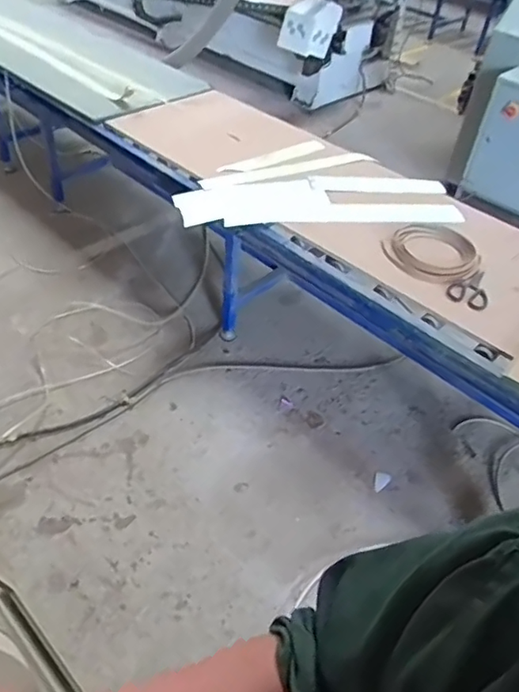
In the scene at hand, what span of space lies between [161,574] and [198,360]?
32.82 inches

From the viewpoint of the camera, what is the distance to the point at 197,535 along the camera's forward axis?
65.17 inches

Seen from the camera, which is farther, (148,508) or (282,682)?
(148,508)

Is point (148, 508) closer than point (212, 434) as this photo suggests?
Yes

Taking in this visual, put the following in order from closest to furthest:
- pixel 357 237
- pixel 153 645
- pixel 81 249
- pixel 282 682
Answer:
pixel 282 682 < pixel 153 645 < pixel 357 237 < pixel 81 249

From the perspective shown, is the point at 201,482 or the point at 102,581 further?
the point at 201,482

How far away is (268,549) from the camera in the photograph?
1.65 metres

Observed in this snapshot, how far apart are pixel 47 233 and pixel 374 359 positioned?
5.631 ft

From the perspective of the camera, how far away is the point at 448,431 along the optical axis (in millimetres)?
1987

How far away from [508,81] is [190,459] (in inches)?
84.89

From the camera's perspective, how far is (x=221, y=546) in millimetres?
1644

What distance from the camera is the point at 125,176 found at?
258.5 centimetres

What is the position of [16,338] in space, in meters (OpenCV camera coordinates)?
(-0.926, -0.029, 2.088)

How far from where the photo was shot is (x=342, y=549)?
5.239 feet

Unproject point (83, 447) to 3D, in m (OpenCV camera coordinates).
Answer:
(-0.584, 0.337, 1.819)

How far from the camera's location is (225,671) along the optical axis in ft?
1.38

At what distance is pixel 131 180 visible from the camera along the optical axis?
8.561ft

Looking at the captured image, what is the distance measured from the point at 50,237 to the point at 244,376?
4.370ft

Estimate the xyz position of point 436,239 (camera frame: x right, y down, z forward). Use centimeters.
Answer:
(55.5, -33.4, 172.3)

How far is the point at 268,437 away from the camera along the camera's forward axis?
187.6 cm

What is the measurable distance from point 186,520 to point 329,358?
88.7 centimetres

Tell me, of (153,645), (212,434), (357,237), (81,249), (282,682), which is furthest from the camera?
(81,249)

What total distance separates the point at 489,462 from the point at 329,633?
67.63 inches
